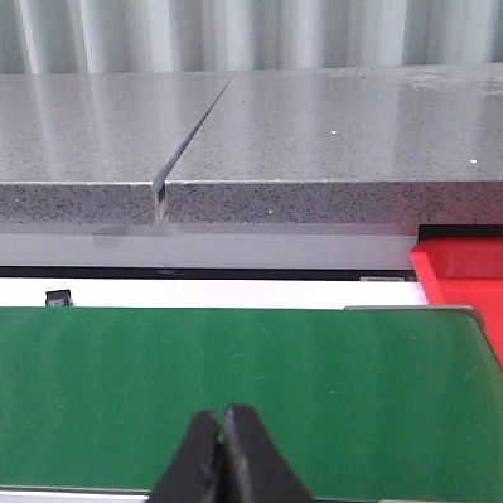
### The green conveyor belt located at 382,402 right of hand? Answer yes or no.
yes

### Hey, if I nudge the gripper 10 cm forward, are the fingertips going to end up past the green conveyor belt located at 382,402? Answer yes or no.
no

